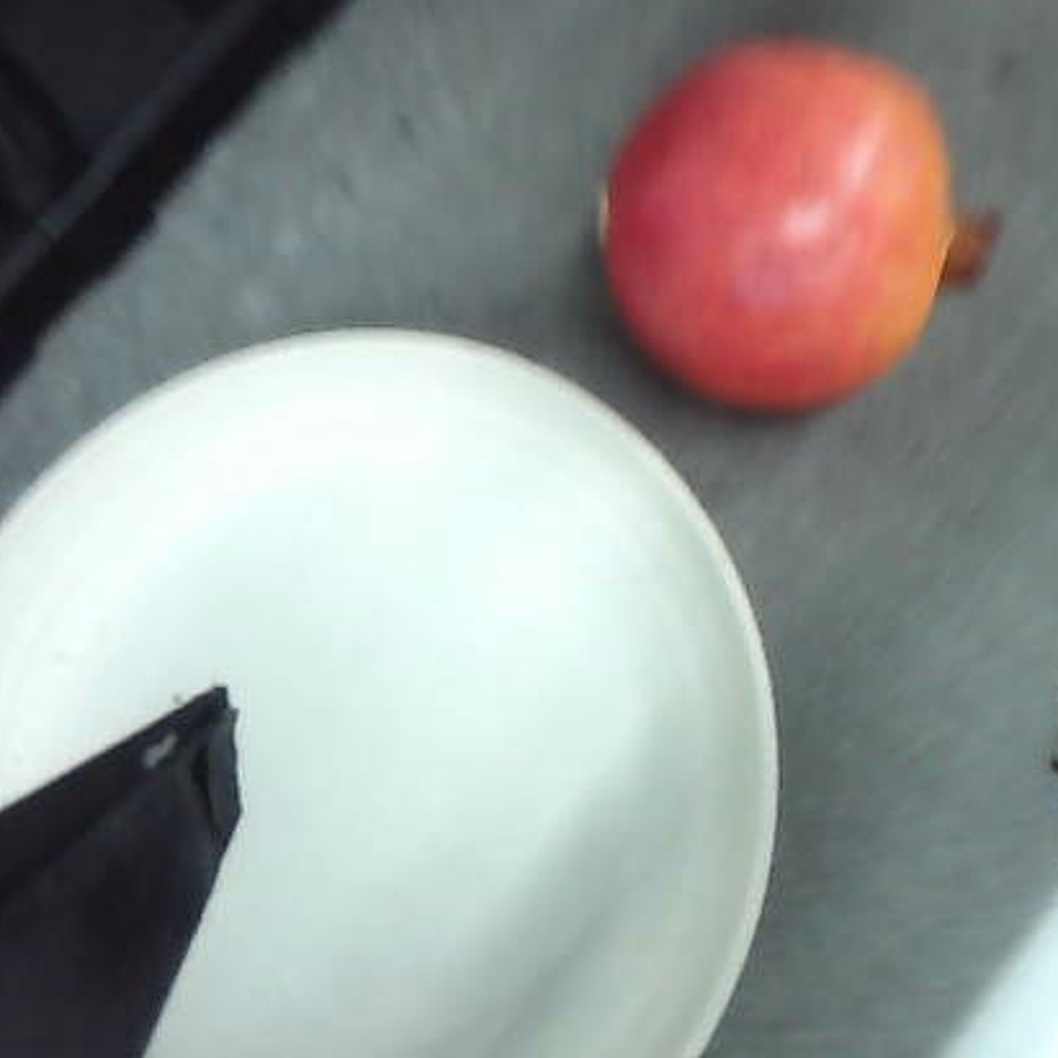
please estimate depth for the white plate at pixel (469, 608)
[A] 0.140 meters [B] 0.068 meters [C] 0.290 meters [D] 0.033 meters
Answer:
C
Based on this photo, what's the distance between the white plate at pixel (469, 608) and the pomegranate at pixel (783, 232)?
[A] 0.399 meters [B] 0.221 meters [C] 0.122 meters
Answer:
C
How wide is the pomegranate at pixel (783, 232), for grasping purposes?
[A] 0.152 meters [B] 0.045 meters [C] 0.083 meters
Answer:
C
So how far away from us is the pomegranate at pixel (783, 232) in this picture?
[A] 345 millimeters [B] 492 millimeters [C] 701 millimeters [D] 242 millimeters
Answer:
D
